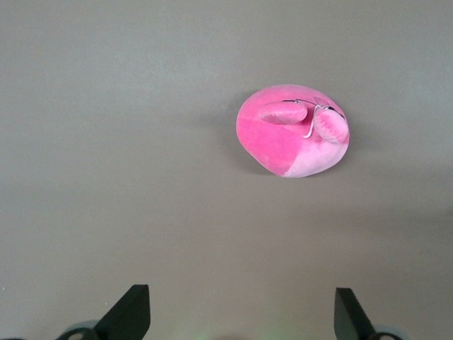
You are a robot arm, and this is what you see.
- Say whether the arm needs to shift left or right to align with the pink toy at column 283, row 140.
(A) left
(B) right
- (B)
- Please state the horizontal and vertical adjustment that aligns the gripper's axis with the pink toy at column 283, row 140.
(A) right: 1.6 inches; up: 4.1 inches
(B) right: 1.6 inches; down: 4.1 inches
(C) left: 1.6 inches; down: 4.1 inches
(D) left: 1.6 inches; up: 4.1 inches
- (A)
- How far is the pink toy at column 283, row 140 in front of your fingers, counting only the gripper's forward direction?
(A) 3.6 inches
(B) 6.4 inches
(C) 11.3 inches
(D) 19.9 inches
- (C)
